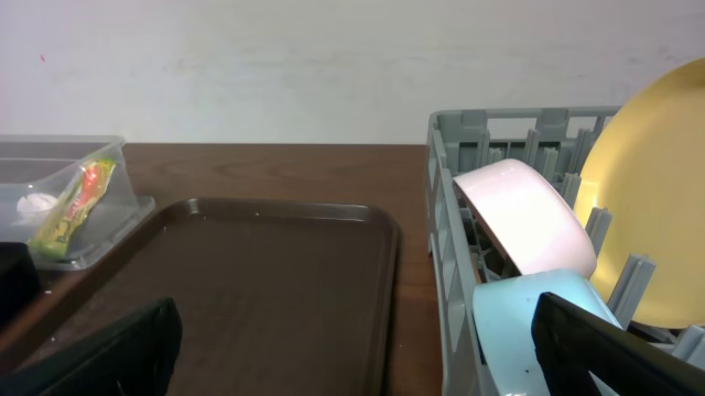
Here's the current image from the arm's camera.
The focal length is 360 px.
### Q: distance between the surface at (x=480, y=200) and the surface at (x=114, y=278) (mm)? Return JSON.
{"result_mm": 353}

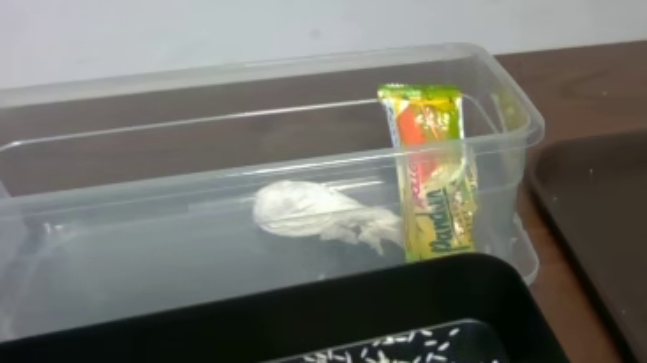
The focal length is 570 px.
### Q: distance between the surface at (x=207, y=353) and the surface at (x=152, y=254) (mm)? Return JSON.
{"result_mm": 54}

